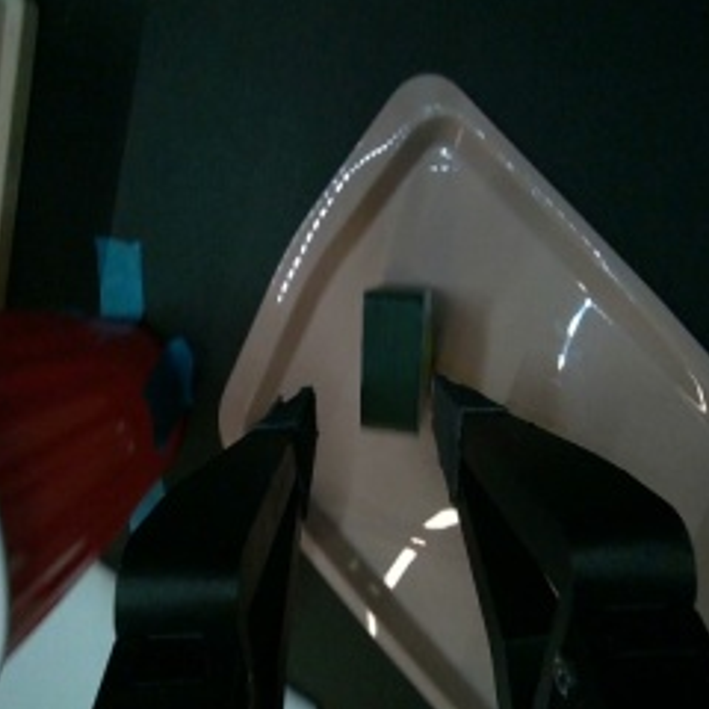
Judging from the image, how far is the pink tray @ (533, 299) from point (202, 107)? 5.8 in.
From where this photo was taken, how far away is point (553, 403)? 7.1 in.
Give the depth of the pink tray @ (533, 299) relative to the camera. 7.0 in.
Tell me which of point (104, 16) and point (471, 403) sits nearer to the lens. Point (471, 403).
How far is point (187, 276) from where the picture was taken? 8.2 in.
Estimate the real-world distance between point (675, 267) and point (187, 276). 7.7 in.
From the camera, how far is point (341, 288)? 7.5 in.
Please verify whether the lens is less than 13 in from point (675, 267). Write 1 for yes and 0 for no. 1
